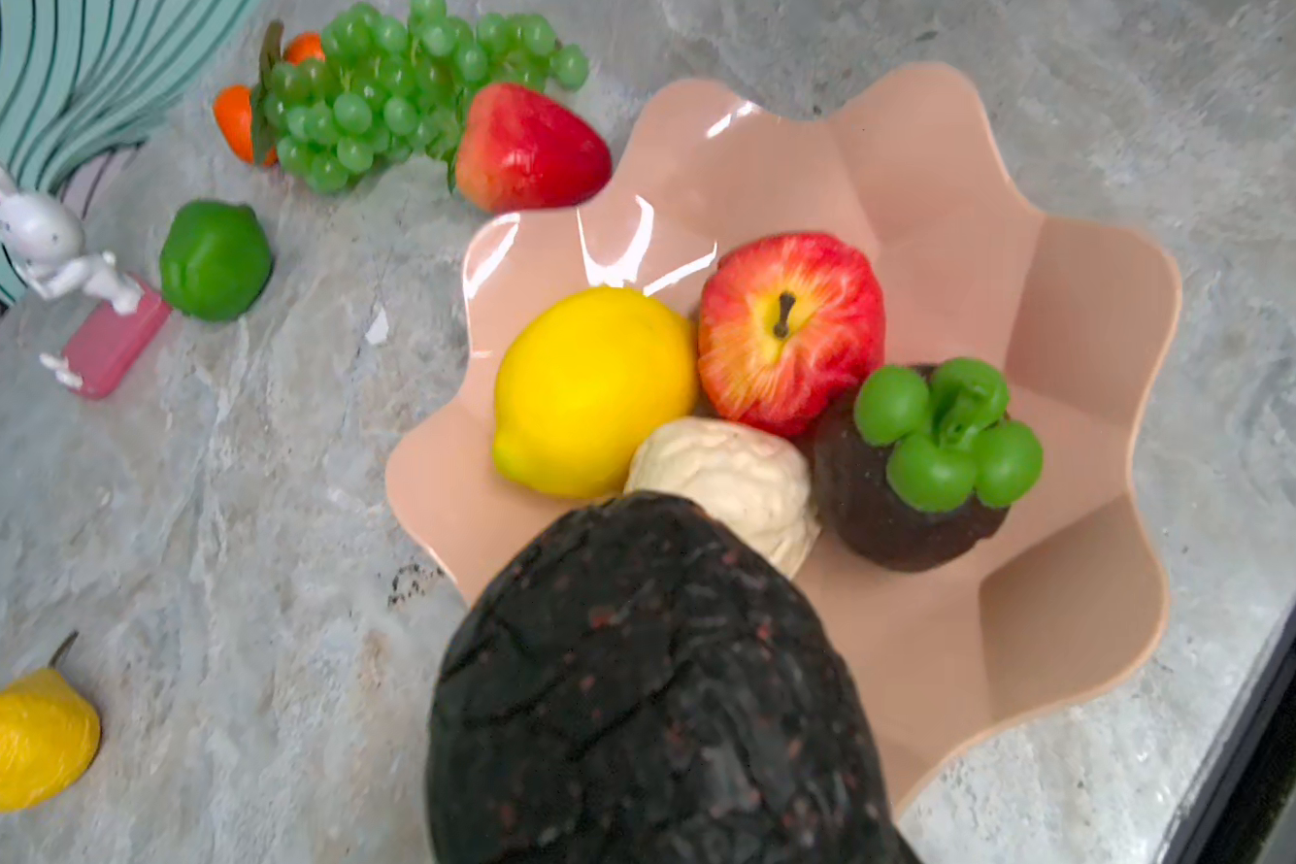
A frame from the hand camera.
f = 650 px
If the red apple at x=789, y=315 were turned to face toward the strawberry at x=531, y=156, which way would it face in the image, left or right?

Left

If pixels are streamed from the bottom row upward, does the red apple arrive before the strawberry at x=531, y=156?

Yes

Which way would a fan aimed from the red apple at the strawberry at x=531, y=156 push the air, right or left as seen by the camera?

Left

If the strawberry at x=531, y=156 is ranked as more distant from the camera than the red apple, is that ranking wrong or correct?

Correct

